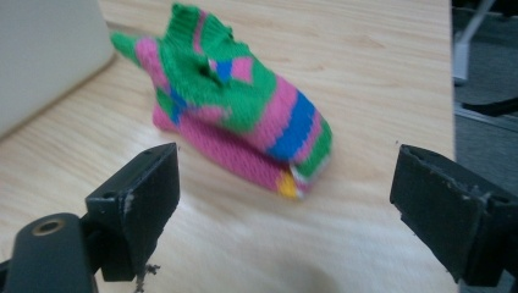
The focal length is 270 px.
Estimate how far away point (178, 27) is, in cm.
20.6
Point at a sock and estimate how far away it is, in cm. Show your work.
Location: (236, 110)
Edge pixels: (150, 37), (310, 183)
Size in the image = sqrt((310 - 150)**2 + (183 - 37)**2) = 217 px
True size ~ 11.2 cm
Depth = focal length * true size / size in the image = 270 * 11.2 / 217 = 13.9 cm
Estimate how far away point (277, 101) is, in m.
0.150
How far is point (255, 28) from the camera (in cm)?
29.2
